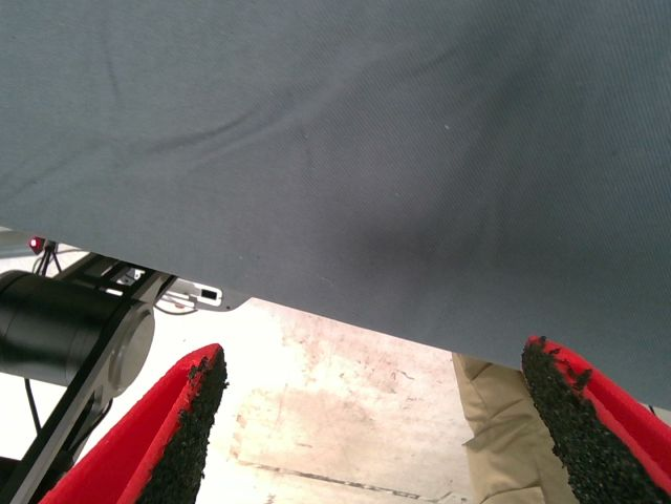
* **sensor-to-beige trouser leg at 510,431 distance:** 89.1 cm
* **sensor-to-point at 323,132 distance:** 16.7 cm
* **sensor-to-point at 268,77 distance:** 15.5 cm
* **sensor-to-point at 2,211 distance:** 20.2 cm
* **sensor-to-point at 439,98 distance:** 15.5 cm
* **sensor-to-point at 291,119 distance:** 16.4 cm
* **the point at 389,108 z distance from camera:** 15.9 cm
